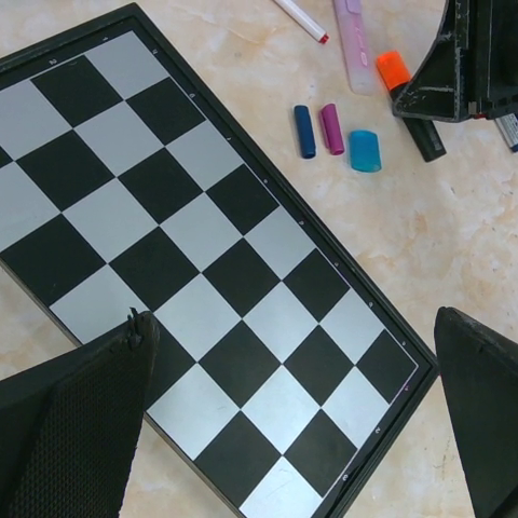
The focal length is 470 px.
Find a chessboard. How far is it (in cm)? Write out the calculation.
Location: (80, 148)
Edges: (1, 60), (366, 478)
Apparent size = √((366 - 1)² + (478 - 60)²) = 555 px
Actual size ≈ 31.4 cm
Depth = focal length · actual size / apparent size = 470 · 31.4 / 555 = 26.6 cm
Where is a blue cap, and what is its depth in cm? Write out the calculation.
Location: (363, 139)
Edges: (365, 131), (365, 172)
Apparent size = 172 - 131 = 41 px
Actual size ≈ 3.4 cm
Depth = focal length · actual size / apparent size = 470 · 3.4 / 41 = 39.0 cm
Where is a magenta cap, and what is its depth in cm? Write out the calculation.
Location: (327, 113)
Edges: (326, 104), (337, 155)
Apparent size = √((337 - 326)² + (155 - 104)²) = 52 px
Actual size ≈ 4.3 cm
Depth = focal length · actual size / apparent size = 470 · 4.3 / 52 = 38.9 cm
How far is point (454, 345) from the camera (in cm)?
13.0
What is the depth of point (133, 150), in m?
0.269
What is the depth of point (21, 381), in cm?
8.9
